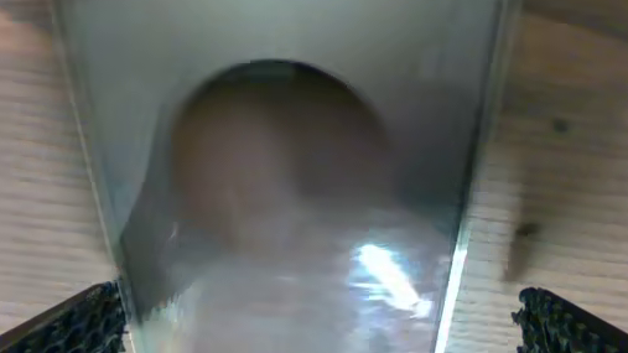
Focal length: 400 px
| depth at the phone at (292, 192) (inches) | 3.7 |
| sensor-to-point at (0, 148) distance (inches) | 3.6 |
| depth to the point at (330, 89) (inches) | 3.2 |
| the point at (202, 71) depth (inches) | 3.2 |
| the point at (8, 295) camera distance (inches) | 4.4 |
| real distance the point at (565, 5) to the point at (202, 71) (inches) | 2.8 |
| the point at (257, 16) z distance from camera (inches) | 3.0 |
